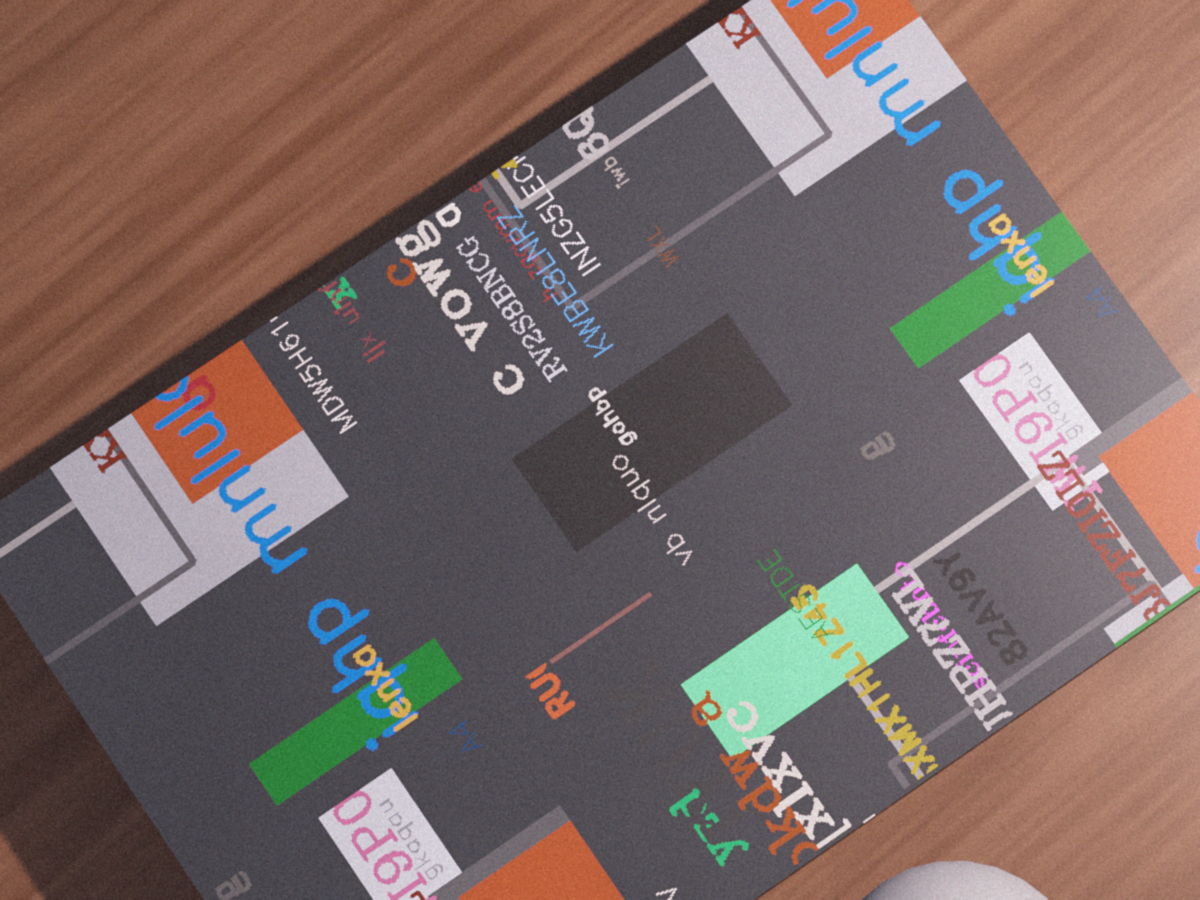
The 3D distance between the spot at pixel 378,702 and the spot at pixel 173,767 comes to 5 centimetres.
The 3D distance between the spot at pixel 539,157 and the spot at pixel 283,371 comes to 7 centimetres.
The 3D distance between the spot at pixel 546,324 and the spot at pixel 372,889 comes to 13 centimetres.
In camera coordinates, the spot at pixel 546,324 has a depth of 81 centimetres.
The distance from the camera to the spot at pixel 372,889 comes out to 79 centimetres.
